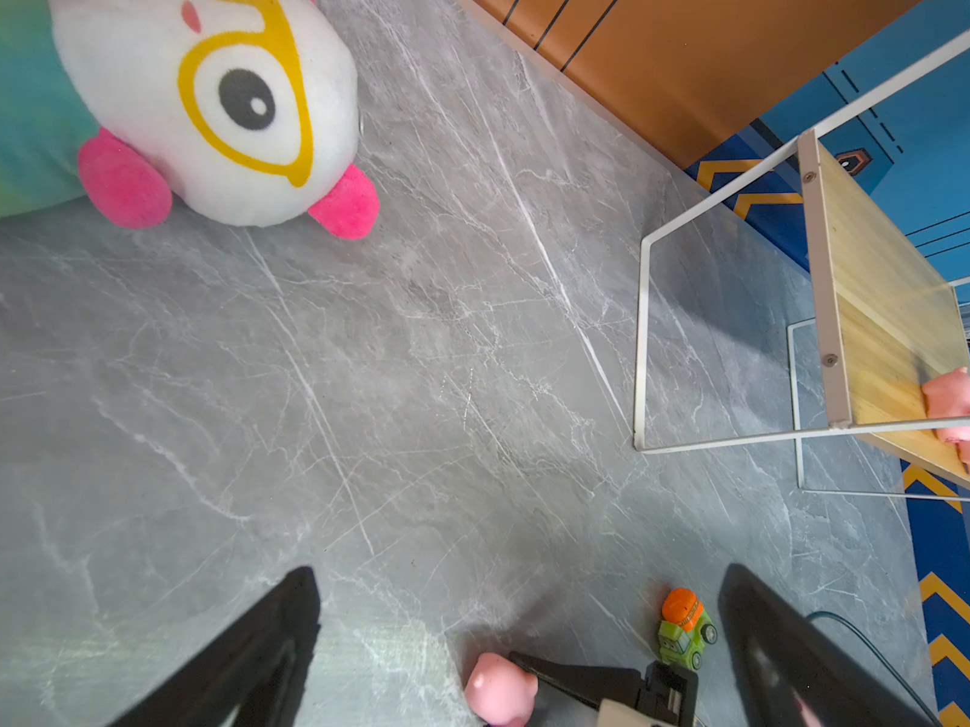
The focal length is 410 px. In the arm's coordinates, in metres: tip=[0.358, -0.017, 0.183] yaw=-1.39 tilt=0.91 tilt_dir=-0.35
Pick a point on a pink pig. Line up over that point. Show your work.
Pink pig: pixel (501, 687)
Spot straight below the gripper: (363, 526)
Error right in the picture ≈ 0.077 m
Error up in the picture ≈ -0.082 m
Picture right, in the arm's axes = (cos(yaw), sin(yaw)) = (cos(-1.39), sin(-1.39)) = (0.180, -0.984)
Picture up, in the arm's axes = (-sin(yaw), cos(yaw)) = (0.984, 0.180)
Move = error right × picture right + error up × picture up = 0.077 × (0.180, -0.984) + (-0.082) × (0.984, 0.180) = (-0.067, -0.091) m
Target = tip + move = (0.358, -0.017) + (-0.067, -0.091) = (0.291, -0.108) m
Length of the move = √((-0.067)² + (-0.091)²) = 0.113 m
Lined up to begin with (within 0.02 m)? 0.113 ≥ 0.02, so no
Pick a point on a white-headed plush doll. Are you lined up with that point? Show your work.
White-headed plush doll: pixel (125, 102)
Spot straight below the gripper: (363, 526)
Error right in the picture ≈ -0.118 m
Error up in the picture ≈ 0.155 m
Picture right, in the arm's axes = (cos(yaw), sin(yaw)) = (cos(-1.39), sin(-1.39)) = (0.180, -0.984)
Picture up, in the arm's axes = (-sin(yaw), cos(yaw)) = (0.984, 0.180)
Move = error right × picture right + error up × picture up = -0.118 × (0.180, -0.984) + 0.155 × (0.984, 0.180) = (0.131, 0.144) m
Target = tip + move = (0.358, -0.017) + (0.131, 0.144) = (0.489, 0.127) m
Length of the move = √(0.131² + 0.144²) = 0.195 m
Lined up (within 0.02 m)? 0.195 ≥ 0.02, so no
